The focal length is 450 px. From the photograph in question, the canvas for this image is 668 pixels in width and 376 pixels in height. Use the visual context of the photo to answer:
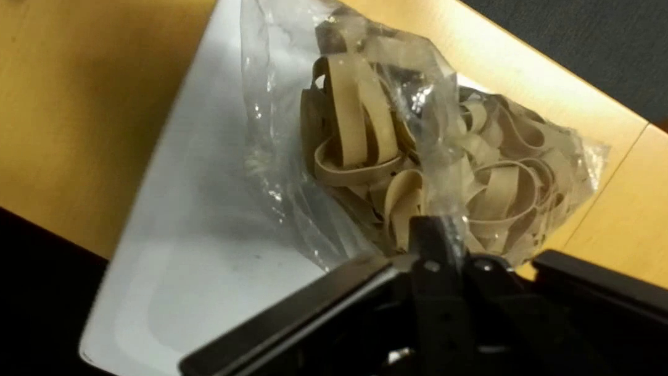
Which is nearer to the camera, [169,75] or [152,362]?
[152,362]

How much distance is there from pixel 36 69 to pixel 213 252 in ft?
1.024

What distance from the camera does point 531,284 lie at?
0.395ft

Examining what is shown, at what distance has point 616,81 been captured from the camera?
1270 mm

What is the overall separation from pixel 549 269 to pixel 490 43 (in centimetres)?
43.7

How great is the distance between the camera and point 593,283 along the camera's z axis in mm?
112

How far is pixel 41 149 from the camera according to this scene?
20.66 inches

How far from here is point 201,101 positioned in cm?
36.1

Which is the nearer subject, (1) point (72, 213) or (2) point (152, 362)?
(2) point (152, 362)

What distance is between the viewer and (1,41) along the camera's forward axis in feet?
1.660

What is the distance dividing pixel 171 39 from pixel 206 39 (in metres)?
0.179

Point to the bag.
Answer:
[356, 126]

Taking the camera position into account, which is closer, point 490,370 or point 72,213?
point 490,370

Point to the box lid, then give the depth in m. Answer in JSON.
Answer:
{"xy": [196, 225], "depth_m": 0.382}

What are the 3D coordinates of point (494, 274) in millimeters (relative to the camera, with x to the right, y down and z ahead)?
(45, 24, 123)

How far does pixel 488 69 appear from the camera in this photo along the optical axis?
0.505 m

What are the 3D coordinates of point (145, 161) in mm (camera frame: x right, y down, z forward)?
(-215, -30, 530)

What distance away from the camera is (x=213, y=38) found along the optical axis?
1.154ft

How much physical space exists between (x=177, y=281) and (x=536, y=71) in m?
0.433
